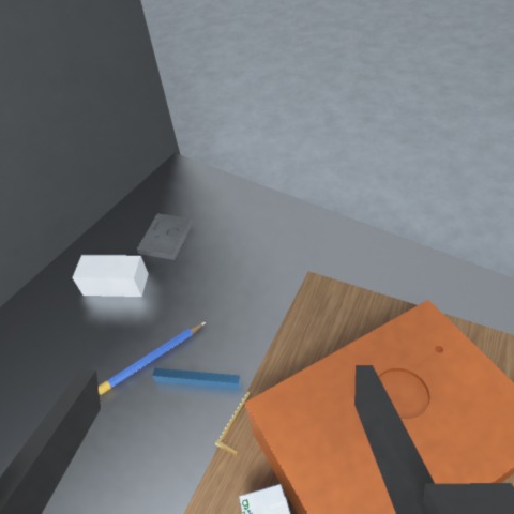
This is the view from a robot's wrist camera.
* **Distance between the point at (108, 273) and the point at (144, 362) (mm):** 130 millimetres
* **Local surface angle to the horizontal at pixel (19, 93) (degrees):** 90°
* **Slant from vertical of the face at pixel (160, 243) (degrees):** 89°
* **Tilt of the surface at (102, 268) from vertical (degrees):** 90°
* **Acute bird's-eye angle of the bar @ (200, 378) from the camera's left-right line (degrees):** 7°
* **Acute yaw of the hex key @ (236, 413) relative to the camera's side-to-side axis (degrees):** 60°
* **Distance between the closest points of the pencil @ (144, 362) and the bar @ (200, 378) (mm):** 16 millimetres
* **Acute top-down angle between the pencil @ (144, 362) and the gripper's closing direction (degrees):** 35°
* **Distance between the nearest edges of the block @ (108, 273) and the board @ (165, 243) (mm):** 32 millimetres
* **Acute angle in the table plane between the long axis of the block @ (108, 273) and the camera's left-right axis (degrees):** 5°
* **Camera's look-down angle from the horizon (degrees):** 50°
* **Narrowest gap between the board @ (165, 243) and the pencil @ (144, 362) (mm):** 121 millimetres
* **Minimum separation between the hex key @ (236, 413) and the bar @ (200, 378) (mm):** 10 millimetres
